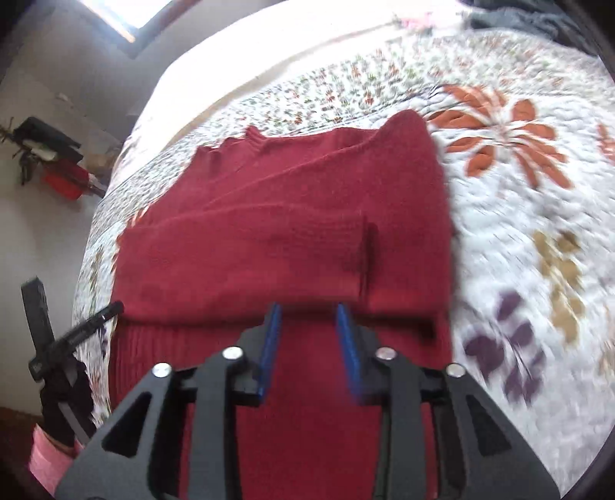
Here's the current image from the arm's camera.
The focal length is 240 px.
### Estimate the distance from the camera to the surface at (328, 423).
143 millimetres

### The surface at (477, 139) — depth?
151 millimetres

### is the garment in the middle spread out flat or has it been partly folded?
It's partly folded, with a sleeve laid across it.

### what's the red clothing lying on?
It's on a light quilted bedspread with a floral and leaf pattern.

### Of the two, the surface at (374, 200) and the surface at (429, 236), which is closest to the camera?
the surface at (429, 236)

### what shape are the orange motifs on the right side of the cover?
leafy, petal-like sprays

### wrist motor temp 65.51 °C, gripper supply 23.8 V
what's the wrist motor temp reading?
The wrist motor is at 65.51 °C.

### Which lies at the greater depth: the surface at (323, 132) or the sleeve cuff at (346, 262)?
the surface at (323, 132)

